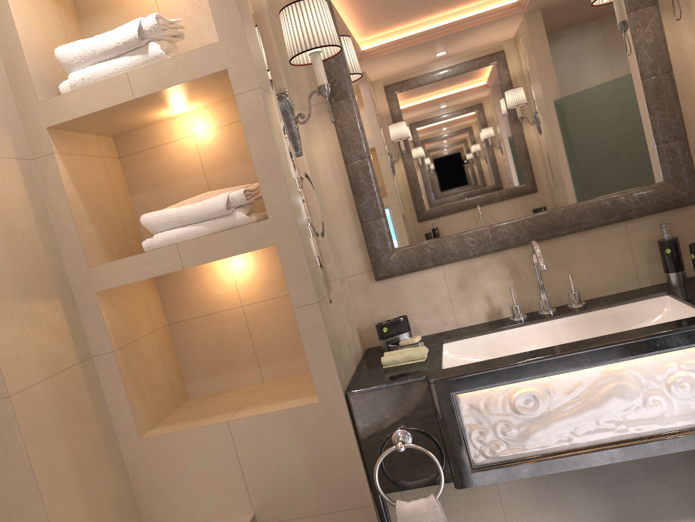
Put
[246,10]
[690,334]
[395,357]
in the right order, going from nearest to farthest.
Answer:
1. [690,334]
2. [246,10]
3. [395,357]

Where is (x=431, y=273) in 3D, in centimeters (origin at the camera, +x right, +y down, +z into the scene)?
(31, 5, 220)

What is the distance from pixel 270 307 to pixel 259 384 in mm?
288

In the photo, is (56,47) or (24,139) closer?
(24,139)

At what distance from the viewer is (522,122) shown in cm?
207

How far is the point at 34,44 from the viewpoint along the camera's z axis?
1886 mm

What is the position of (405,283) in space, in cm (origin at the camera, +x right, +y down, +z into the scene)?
(21, 8, 222)

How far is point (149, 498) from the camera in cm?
194

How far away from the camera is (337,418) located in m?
1.80

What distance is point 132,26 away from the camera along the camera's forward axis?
5.78ft

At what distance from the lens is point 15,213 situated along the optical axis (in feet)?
5.67

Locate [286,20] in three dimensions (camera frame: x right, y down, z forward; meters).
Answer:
(-0.19, -0.74, 1.86)

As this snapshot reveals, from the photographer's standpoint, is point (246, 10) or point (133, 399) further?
point (133, 399)

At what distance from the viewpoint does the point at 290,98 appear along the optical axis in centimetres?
195

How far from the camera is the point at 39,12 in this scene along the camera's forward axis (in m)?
1.95

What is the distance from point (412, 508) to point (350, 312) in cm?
71

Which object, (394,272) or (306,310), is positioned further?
(394,272)

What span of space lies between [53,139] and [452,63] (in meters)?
1.33

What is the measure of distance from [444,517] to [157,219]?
1.24m

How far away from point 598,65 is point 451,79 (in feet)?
1.59

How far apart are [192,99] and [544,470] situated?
1558mm

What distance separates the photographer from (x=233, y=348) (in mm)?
2231

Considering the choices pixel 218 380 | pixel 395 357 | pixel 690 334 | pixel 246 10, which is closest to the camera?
pixel 690 334
